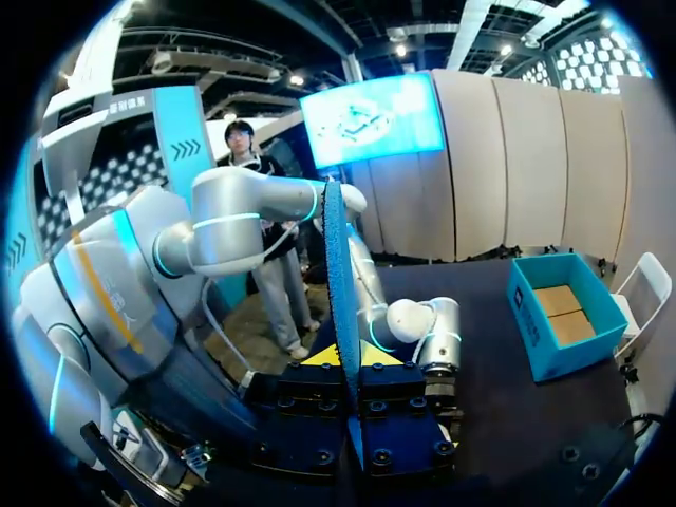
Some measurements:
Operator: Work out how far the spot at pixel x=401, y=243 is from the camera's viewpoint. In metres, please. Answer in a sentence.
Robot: It's 2.27m away.
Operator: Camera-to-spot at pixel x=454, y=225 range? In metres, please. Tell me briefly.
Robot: About 1.89m from the camera.
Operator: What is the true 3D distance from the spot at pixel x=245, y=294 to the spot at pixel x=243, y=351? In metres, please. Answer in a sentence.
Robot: I'd say 1.02m.
